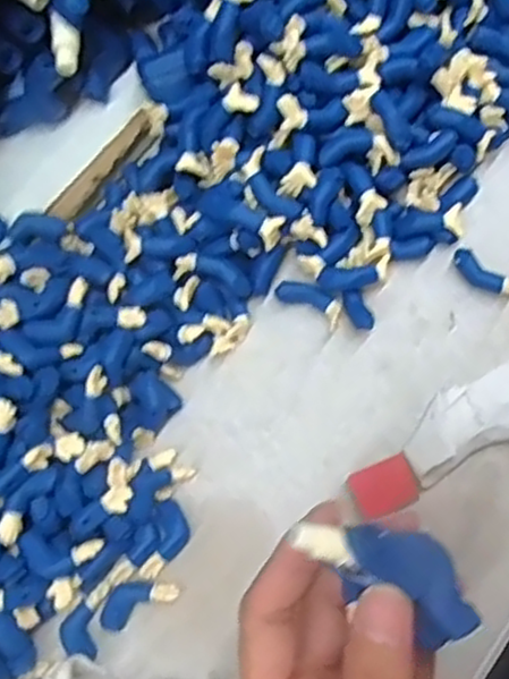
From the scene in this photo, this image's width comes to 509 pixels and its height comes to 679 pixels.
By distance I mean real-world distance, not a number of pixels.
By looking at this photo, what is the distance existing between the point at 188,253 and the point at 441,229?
0.324 ft

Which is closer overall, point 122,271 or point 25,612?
point 25,612

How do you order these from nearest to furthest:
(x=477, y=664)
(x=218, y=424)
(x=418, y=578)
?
(x=418, y=578) → (x=477, y=664) → (x=218, y=424)

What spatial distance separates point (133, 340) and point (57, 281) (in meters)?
0.03

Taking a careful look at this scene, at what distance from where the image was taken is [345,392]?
0.29 m

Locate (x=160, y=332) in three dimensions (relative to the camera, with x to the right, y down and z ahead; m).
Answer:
(-0.035, -0.002, 0.297)

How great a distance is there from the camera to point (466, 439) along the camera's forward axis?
10.69 inches

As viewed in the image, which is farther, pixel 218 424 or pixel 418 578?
pixel 218 424

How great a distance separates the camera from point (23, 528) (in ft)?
0.89

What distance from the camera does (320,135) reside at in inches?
11.68

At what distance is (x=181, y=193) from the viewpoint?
0.30 metres

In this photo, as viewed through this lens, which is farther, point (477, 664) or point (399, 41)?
point (399, 41)

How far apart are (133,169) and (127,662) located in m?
0.19

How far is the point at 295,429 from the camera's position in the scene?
29.3 cm

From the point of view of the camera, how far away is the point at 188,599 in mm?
275

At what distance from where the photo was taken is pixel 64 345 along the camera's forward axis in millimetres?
284

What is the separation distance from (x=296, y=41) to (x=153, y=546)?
0.630ft

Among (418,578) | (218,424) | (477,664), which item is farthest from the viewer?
(218,424)

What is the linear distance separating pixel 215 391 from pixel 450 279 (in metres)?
0.10

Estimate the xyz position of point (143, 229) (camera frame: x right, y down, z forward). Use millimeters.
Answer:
(-42, -42, 306)

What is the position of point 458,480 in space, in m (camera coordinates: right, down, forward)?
(0.076, 0.052, 0.278)

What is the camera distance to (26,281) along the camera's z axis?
0.29 m

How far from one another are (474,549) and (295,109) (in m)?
0.17
